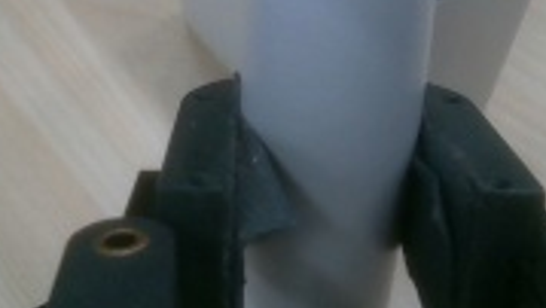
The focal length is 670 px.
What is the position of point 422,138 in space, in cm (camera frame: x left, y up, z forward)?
(-2.1, 0.2, 9.2)

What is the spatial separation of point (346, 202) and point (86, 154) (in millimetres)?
207

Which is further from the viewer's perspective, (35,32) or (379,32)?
(35,32)

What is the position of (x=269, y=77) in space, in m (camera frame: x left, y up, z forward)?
(0.000, 0.010, 0.085)

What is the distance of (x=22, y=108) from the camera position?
29.1cm

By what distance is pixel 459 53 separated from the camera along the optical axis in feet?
0.65

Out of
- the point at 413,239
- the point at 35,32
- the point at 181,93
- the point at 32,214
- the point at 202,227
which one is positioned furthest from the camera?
the point at 35,32

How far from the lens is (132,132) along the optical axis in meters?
0.28

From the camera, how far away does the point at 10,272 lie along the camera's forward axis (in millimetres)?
249

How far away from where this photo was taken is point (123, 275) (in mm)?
65

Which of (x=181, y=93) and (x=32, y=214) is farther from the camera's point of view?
(x=181, y=93)

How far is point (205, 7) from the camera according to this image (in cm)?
27.6

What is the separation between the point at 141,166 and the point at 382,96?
0.20 metres

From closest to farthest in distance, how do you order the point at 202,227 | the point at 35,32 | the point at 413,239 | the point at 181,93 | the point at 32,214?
the point at 202,227 → the point at 413,239 → the point at 32,214 → the point at 181,93 → the point at 35,32

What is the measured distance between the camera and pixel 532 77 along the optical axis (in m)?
0.29

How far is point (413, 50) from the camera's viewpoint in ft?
0.27

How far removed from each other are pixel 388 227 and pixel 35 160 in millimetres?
214

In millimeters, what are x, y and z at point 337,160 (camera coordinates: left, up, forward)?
(-8, -1, 87)

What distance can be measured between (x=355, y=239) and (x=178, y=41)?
23.3cm

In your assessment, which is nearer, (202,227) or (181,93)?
(202,227)

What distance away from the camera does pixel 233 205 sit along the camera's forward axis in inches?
3.01

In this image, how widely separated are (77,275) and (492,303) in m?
0.05
